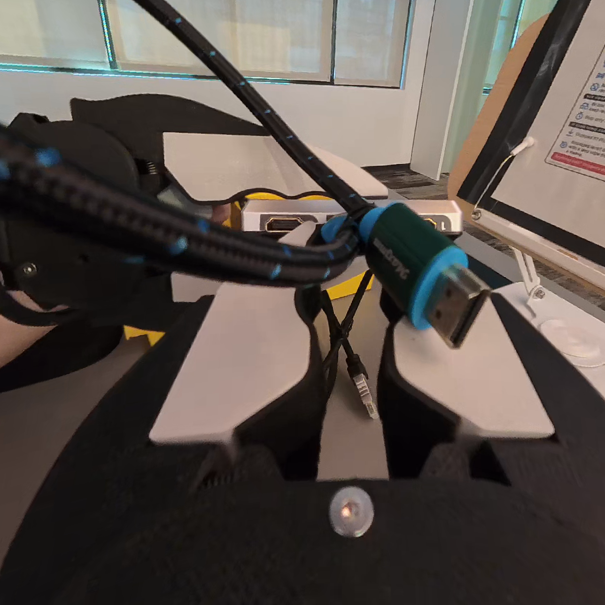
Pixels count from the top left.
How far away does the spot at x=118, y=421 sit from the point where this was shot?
~2.9 inches.
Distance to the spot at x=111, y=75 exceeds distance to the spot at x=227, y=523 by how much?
~89.0 inches.
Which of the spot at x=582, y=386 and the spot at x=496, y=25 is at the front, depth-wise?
The spot at x=582, y=386.
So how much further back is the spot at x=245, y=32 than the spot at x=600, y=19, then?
~86.5 inches.
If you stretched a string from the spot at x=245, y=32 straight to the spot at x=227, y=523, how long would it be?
~122.8 inches.
